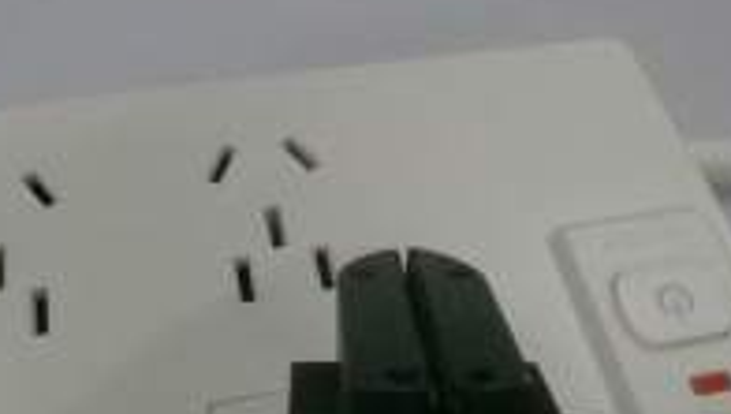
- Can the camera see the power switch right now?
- Yes.
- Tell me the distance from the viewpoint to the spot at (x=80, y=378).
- 11.3 centimetres.
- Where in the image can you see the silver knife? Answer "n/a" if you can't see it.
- n/a
